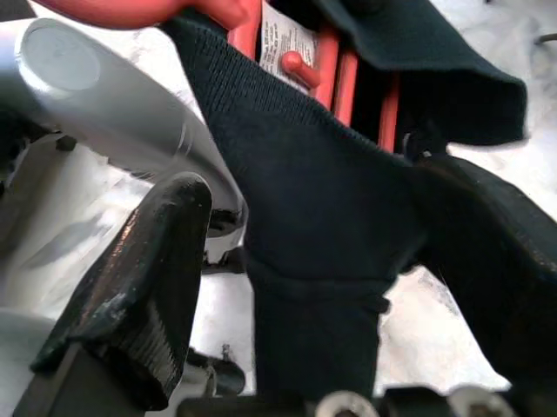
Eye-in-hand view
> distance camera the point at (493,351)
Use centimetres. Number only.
7.0
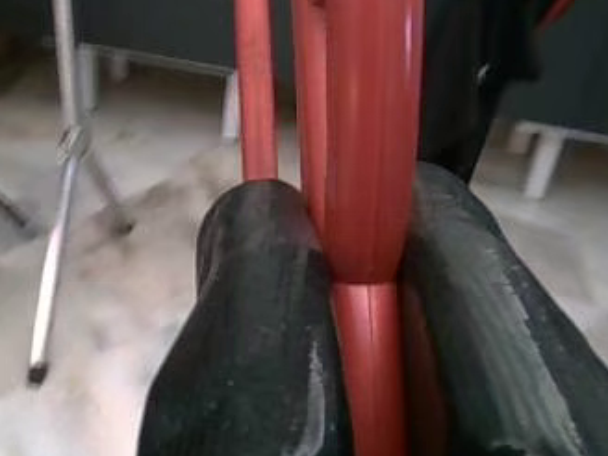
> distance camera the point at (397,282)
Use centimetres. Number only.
7.6
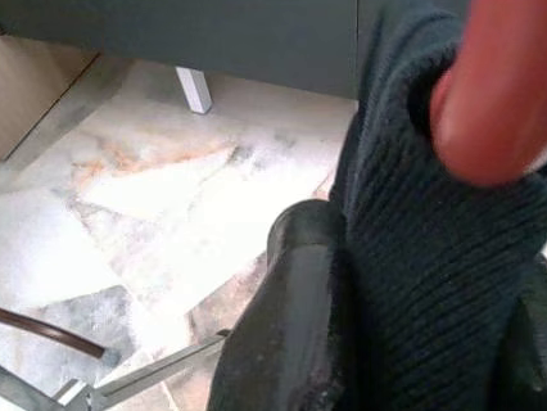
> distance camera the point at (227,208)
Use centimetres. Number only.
103.0
